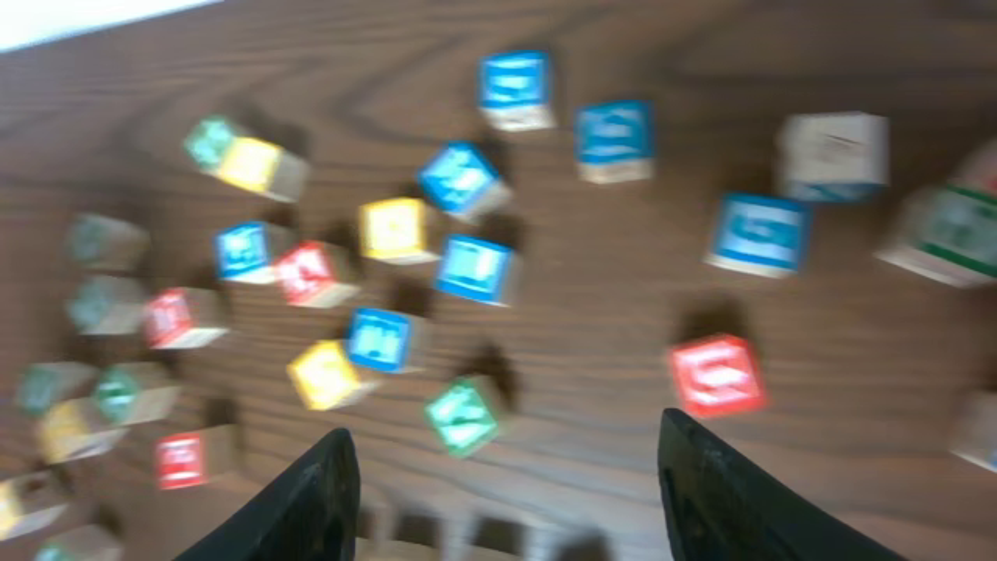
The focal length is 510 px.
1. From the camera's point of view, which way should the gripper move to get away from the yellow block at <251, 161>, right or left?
right
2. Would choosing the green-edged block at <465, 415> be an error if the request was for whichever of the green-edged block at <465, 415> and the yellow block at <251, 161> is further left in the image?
yes
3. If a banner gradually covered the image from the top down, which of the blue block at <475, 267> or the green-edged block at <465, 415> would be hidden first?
the blue block
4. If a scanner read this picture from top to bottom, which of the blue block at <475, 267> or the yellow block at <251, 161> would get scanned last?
the blue block
